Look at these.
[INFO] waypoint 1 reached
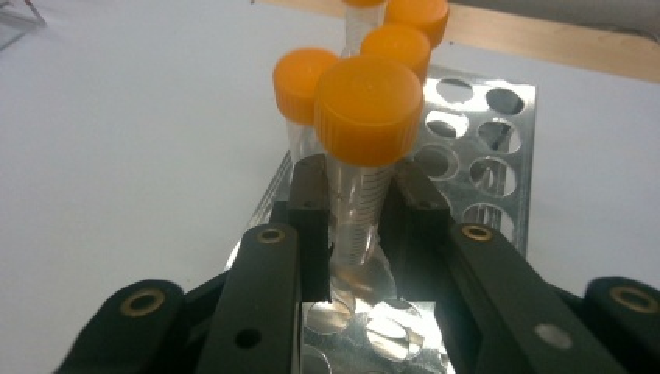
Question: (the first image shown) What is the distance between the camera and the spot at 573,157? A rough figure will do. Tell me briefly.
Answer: About 235 mm.

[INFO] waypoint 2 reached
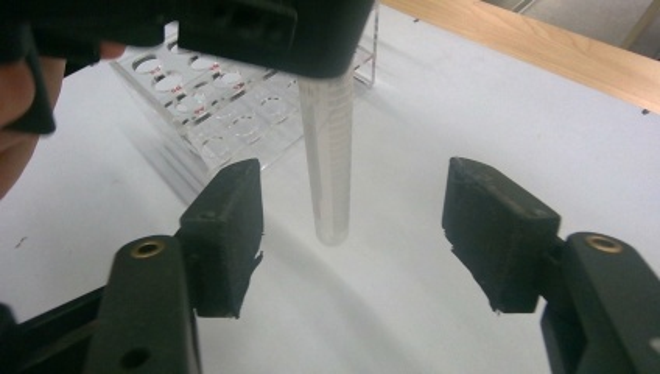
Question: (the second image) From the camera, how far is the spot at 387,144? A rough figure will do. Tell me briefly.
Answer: 243 mm.

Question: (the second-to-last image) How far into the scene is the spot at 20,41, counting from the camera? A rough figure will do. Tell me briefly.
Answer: The spot at 20,41 sits about 311 mm away.

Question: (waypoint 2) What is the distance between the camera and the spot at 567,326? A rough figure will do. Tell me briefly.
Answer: Roughly 67 mm.

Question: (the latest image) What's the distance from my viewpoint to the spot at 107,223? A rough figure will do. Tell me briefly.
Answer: The depth is 222 mm.

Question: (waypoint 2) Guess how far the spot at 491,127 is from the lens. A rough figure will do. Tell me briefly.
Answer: Around 246 mm.

